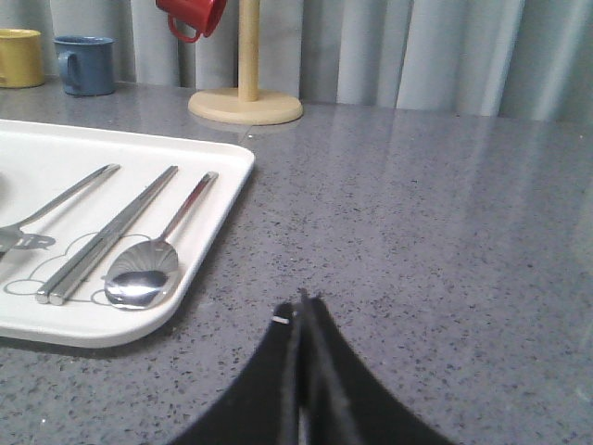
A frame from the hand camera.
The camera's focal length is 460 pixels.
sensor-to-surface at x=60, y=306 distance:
0.234 m.
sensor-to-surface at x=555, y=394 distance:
0.206 m.
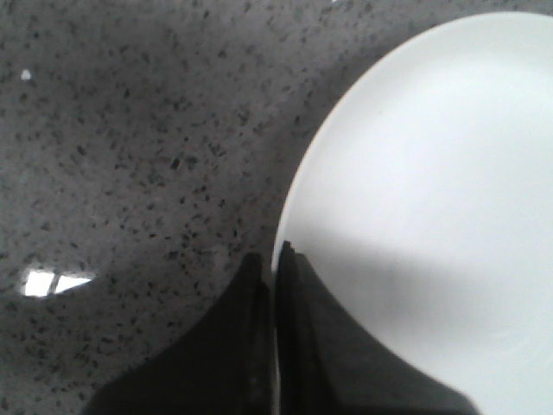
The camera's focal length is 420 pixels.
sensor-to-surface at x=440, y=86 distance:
0.153 m.
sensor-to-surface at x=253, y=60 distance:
0.143 m.
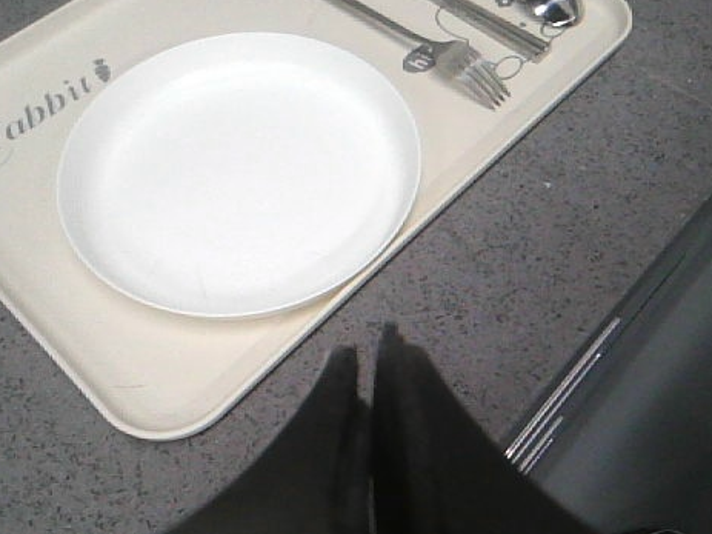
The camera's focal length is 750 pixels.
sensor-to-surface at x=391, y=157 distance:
0.397 m.
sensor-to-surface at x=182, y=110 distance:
0.425 m.
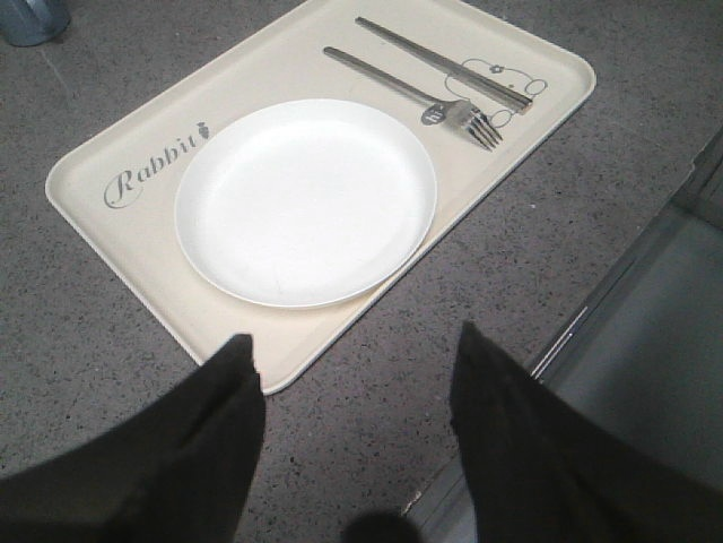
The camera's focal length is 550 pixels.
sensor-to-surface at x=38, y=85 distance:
0.507 m.
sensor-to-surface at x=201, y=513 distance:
0.082 m.
